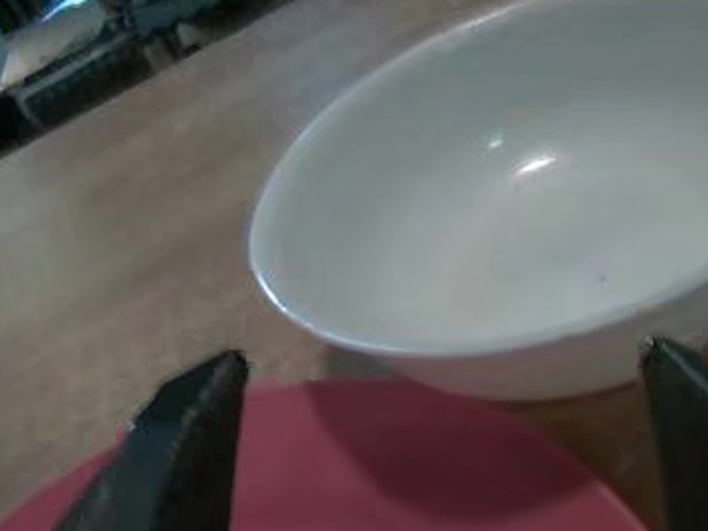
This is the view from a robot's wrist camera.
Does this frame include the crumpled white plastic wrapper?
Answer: no
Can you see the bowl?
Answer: yes
